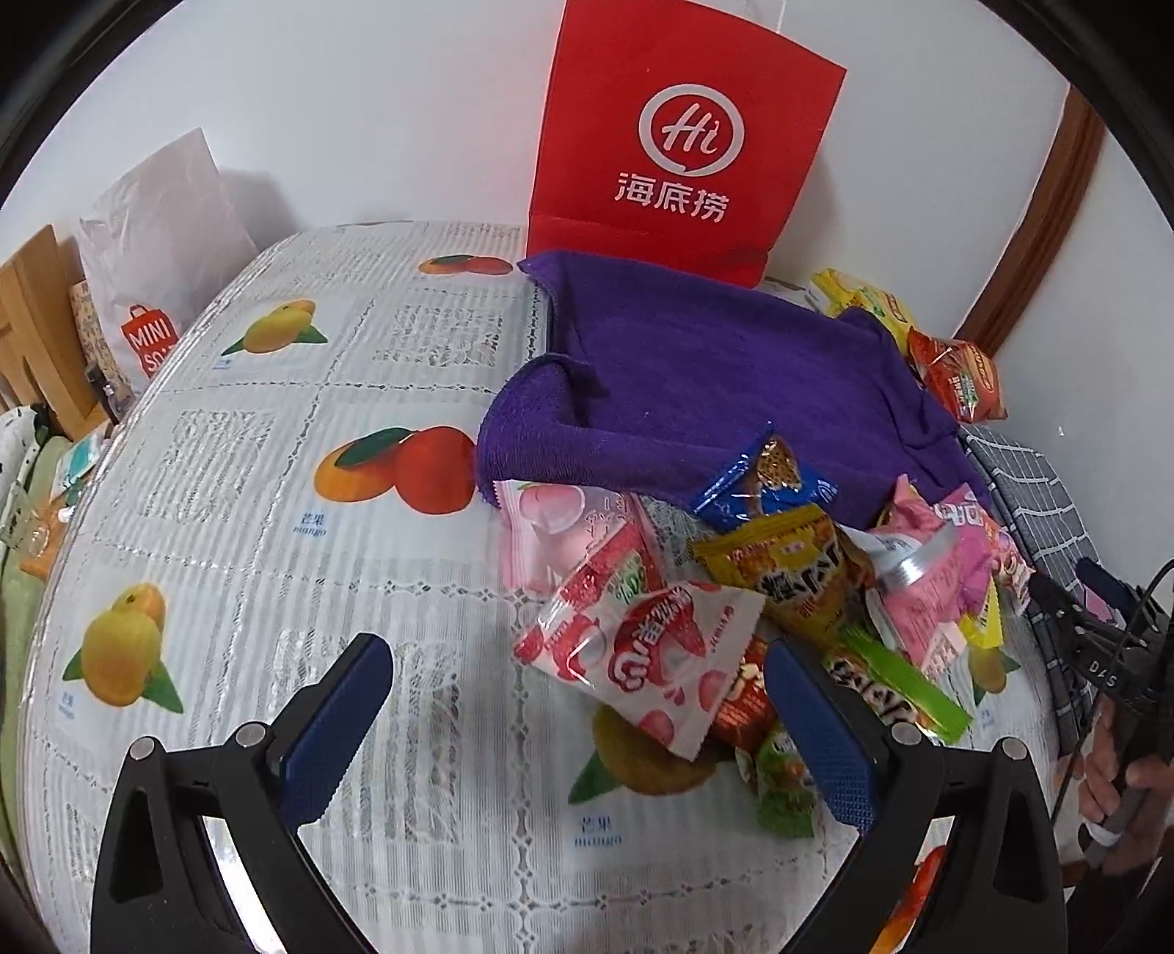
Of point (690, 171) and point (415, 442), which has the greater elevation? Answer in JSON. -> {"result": "point (690, 171)"}
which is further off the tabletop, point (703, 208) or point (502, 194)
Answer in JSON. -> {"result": "point (703, 208)"}
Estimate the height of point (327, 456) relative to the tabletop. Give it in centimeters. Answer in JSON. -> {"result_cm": 0.0}
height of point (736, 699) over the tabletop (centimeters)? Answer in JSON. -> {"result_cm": 1.7}
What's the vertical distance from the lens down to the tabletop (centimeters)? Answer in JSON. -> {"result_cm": 16.6}
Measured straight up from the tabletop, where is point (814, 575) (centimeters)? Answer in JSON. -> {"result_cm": 4.1}
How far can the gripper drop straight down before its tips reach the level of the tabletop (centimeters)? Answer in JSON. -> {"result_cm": 4.1}
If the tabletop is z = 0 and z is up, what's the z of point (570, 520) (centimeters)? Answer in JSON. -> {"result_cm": 2.0}
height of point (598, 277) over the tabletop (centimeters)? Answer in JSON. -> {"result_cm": 2.2}
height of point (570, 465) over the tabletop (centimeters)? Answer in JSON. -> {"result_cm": 2.2}
